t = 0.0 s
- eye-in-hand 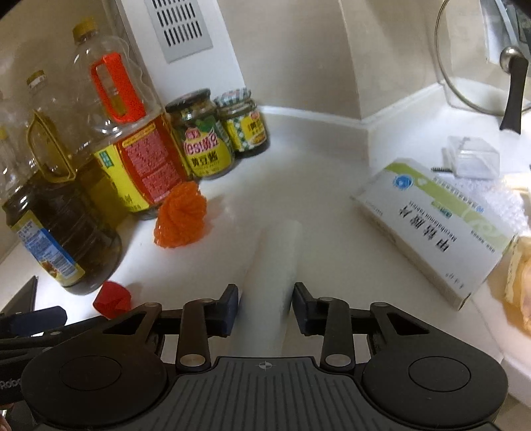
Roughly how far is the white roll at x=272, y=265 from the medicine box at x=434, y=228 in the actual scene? 121 mm
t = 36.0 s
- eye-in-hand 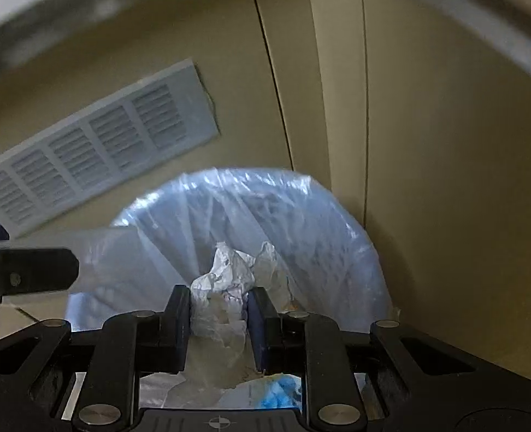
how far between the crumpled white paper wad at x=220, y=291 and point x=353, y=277 173 mm
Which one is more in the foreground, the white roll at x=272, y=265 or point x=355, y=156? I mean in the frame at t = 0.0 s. The white roll at x=272, y=265
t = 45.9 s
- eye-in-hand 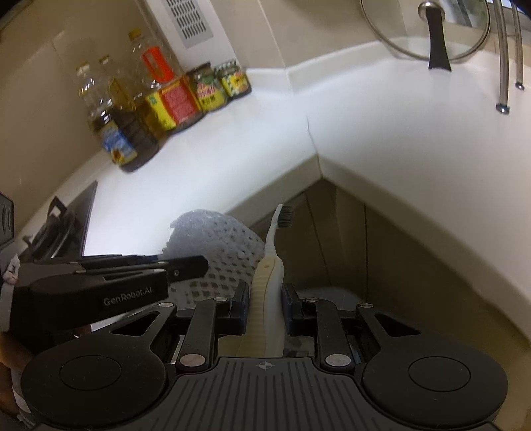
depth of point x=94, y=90 362 mm
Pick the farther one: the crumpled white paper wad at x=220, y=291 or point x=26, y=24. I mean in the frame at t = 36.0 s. Point x=26, y=24
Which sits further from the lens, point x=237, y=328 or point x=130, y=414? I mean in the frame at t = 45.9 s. Point x=237, y=328
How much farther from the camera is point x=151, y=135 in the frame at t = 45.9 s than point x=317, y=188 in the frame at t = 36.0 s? 175 mm
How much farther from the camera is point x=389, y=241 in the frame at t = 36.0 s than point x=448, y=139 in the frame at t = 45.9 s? 135 mm
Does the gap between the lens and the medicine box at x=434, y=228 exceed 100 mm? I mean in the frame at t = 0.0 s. Yes
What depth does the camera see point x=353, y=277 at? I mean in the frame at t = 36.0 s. 294 mm
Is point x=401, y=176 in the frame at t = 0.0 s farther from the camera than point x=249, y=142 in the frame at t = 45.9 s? No
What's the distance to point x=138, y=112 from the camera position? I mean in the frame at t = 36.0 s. 292 mm
